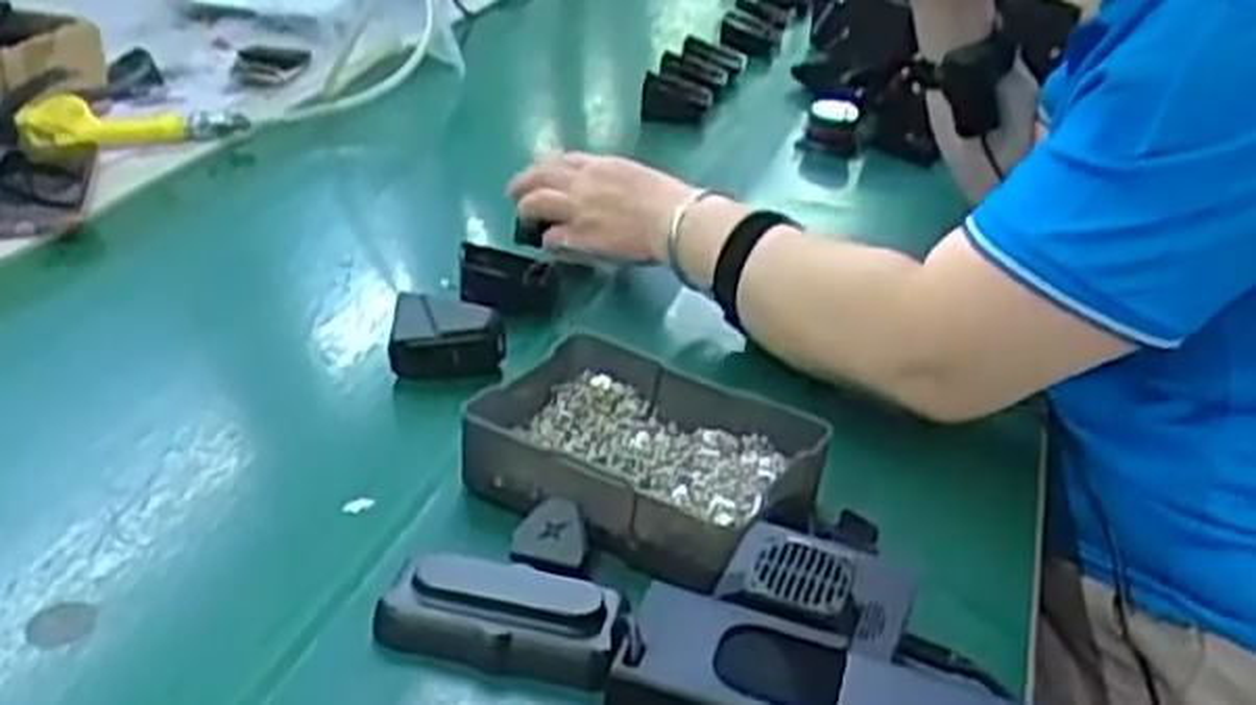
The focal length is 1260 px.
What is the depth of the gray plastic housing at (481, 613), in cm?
54.4
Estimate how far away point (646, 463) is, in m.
0.626
